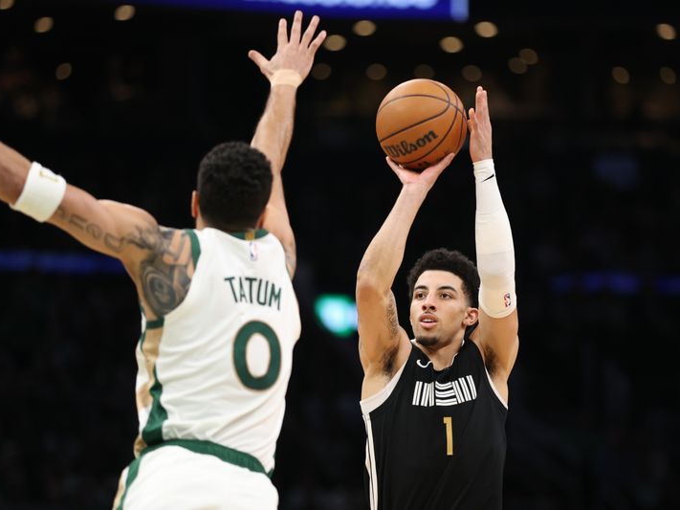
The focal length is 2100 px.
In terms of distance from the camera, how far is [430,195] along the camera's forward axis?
1359 inches

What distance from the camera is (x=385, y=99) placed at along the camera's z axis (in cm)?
1102

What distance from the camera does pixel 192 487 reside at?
6.87 metres

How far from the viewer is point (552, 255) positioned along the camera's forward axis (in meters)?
34.0

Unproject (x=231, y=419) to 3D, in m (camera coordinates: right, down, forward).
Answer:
(-0.37, 0.56, 7.16)

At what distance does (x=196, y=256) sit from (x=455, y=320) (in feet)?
12.2

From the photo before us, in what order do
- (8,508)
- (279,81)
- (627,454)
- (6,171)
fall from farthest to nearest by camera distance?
(627,454) > (8,508) > (279,81) > (6,171)

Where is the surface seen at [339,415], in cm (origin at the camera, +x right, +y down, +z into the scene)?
(-1, 225, 2945)

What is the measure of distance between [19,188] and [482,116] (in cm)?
422

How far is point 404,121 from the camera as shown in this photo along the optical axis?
10.6 metres

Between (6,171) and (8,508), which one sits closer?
(6,171)

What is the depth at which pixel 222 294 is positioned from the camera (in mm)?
7314

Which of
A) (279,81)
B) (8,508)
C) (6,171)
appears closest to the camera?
(6,171)

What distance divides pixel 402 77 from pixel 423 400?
27.4m

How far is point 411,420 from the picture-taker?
10343 mm

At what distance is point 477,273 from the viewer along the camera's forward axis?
37.3 ft

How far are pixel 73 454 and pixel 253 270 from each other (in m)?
19.6

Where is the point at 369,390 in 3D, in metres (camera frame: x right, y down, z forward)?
(0.15, 0.69, 10.62)

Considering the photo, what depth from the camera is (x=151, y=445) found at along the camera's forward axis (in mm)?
7201

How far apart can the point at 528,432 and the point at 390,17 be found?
7104 mm

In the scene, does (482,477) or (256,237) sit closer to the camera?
(256,237)

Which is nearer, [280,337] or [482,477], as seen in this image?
[280,337]

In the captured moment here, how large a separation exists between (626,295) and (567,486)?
5.67 meters
